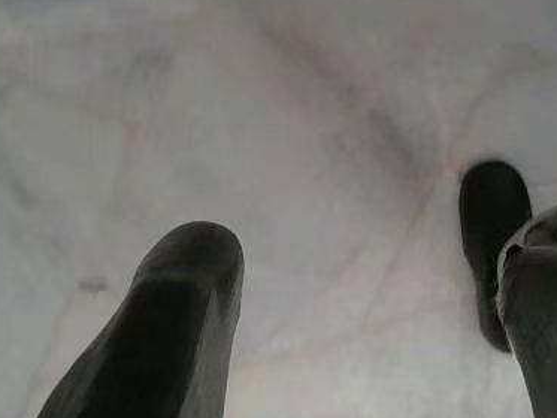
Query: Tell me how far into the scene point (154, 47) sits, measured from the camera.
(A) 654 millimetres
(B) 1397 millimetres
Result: (A) 654 millimetres
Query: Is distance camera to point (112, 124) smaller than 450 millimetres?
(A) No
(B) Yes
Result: (A) No
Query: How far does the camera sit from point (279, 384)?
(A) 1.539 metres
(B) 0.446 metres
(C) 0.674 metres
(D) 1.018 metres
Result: (C) 0.674 metres
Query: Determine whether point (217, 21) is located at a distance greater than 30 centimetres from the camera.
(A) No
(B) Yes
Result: (B) Yes
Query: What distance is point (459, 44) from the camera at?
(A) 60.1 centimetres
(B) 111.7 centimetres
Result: (A) 60.1 centimetres
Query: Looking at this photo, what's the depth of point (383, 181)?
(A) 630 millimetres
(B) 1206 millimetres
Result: (A) 630 millimetres
